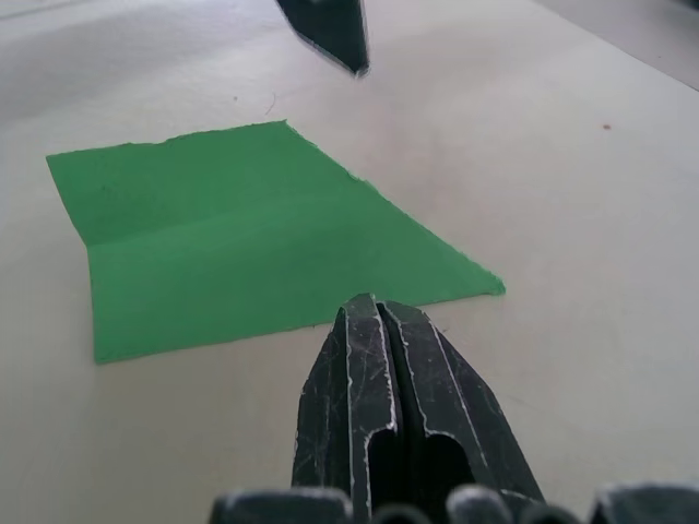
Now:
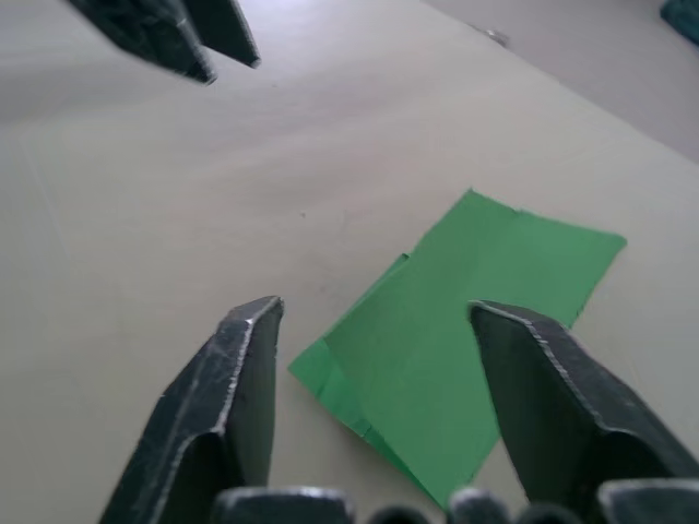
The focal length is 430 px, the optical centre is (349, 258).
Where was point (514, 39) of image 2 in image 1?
out of view
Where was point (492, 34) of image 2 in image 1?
out of view
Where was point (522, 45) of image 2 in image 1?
out of view
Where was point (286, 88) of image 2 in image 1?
out of view
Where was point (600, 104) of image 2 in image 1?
out of view
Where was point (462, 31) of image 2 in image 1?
out of view
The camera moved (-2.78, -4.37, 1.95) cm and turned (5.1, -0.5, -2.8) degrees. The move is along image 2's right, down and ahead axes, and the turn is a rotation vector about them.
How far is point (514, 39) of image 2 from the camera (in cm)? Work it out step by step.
Match in image 1: out of view, so can't triangulate
Depth ≈ 35.8 cm
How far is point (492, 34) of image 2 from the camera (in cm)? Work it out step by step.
Match in image 1: out of view, so can't triangulate
Depth ≈ 36.1 cm
